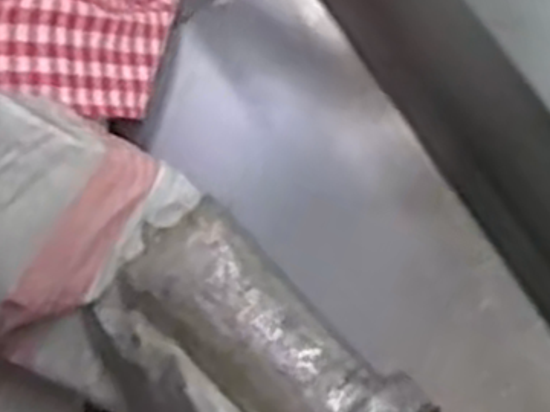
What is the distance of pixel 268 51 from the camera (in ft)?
3.10

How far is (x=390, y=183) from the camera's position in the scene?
889 mm

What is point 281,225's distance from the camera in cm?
89.8

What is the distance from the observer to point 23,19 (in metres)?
0.85

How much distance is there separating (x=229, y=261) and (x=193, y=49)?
22.1cm

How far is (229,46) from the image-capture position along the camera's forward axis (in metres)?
0.95

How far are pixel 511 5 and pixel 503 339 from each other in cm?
25.5

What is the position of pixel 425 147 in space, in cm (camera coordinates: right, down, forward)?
(12.1, -4.7, 89.2)

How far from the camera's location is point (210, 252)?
0.81 meters

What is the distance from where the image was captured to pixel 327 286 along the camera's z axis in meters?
0.88

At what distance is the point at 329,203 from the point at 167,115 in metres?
0.15

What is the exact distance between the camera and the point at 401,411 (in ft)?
2.29

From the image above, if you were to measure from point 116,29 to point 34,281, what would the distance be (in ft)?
0.68

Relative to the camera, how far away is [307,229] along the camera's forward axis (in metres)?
0.89

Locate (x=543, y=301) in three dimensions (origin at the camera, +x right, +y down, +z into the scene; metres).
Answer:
(0.199, 0.071, 0.811)

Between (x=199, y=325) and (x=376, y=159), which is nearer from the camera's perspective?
(x=199, y=325)

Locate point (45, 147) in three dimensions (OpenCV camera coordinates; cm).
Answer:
(-15.6, -4.0, 79.2)

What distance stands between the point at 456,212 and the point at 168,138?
0.788 ft

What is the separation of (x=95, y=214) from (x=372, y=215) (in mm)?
213
